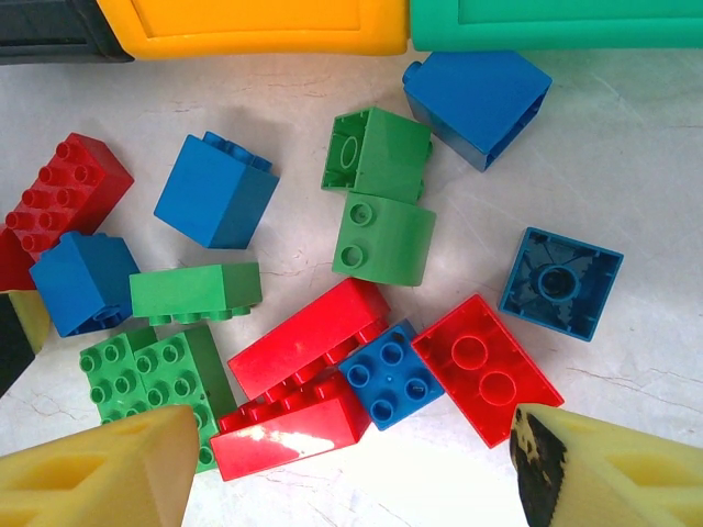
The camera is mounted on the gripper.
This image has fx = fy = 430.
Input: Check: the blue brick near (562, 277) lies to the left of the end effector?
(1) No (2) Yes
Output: (1) No
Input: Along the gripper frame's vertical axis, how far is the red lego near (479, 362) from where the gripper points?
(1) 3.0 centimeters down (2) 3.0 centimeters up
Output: (1) 3.0 centimeters down
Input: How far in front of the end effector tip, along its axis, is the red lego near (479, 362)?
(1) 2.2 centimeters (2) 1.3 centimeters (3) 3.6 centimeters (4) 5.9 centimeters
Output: (4) 5.9 centimeters
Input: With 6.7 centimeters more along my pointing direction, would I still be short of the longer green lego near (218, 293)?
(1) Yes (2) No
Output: (1) Yes
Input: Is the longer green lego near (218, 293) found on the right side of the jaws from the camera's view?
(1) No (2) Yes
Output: (1) No
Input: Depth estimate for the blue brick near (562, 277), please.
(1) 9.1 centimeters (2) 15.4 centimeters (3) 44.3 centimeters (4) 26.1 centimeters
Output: (2) 15.4 centimeters
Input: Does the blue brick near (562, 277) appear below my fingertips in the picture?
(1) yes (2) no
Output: (2) no
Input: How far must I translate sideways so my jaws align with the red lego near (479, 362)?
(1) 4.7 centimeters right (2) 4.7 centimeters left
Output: (1) 4.7 centimeters right
